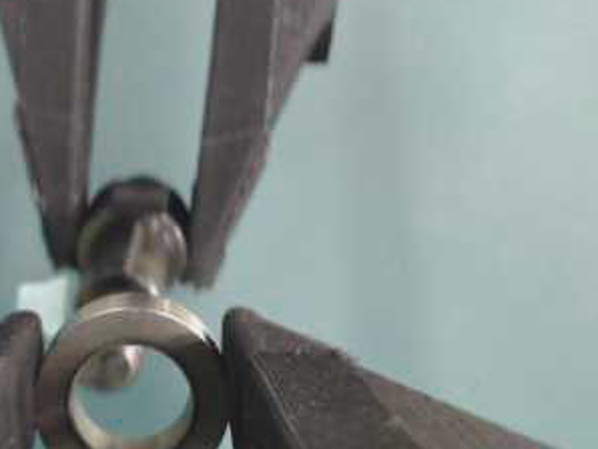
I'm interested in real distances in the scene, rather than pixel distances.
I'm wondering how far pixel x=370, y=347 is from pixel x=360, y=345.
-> 0.1 in.
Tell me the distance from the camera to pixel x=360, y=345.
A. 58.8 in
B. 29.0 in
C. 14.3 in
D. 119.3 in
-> C
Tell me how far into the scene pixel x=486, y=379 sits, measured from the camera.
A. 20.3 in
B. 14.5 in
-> B
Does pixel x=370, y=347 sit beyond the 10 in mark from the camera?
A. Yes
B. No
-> A
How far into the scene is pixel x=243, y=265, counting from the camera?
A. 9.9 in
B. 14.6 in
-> B
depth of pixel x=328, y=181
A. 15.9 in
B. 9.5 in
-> A
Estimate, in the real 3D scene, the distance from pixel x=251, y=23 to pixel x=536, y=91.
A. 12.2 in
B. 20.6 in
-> A
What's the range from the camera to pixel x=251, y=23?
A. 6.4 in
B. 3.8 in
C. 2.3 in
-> A
